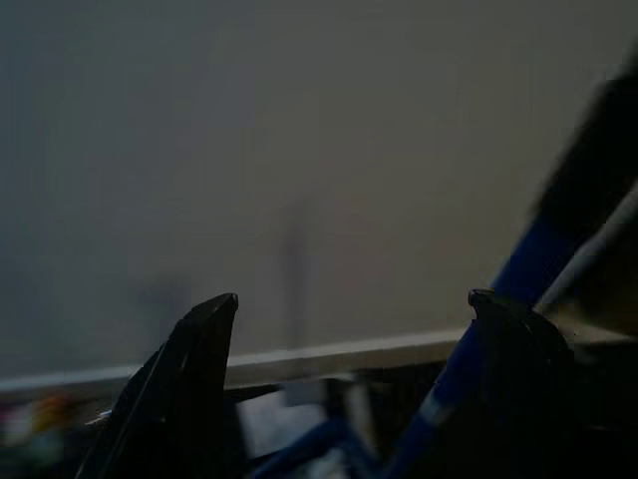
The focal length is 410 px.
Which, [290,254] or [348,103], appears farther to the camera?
[290,254]

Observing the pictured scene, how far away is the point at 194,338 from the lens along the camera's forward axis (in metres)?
0.084

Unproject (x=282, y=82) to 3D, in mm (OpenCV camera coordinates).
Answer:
(-26, -123, 326)

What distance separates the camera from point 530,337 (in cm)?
8.2

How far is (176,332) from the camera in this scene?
3.43 inches

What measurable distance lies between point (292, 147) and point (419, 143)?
0.124 meters

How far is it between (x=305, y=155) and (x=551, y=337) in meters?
0.319

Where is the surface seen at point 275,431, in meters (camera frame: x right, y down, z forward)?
(-0.065, 0.320, 0.655)

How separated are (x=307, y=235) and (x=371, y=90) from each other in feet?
0.584

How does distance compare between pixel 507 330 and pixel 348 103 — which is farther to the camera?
pixel 348 103

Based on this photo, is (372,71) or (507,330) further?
(372,71)

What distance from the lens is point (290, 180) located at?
0.399 m

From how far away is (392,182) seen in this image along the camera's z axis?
0.421 metres

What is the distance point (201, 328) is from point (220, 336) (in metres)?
0.014

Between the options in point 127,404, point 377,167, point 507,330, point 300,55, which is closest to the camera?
point 127,404

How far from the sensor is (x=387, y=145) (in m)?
0.387

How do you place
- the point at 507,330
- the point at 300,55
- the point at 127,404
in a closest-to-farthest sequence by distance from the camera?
the point at 127,404
the point at 507,330
the point at 300,55

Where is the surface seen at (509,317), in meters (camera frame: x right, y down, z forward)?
(0.044, 0.019, 0.091)

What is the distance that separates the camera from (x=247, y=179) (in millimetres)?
390

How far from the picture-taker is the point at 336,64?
32.2cm

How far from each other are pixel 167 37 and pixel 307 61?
103 millimetres

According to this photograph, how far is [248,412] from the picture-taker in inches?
26.64
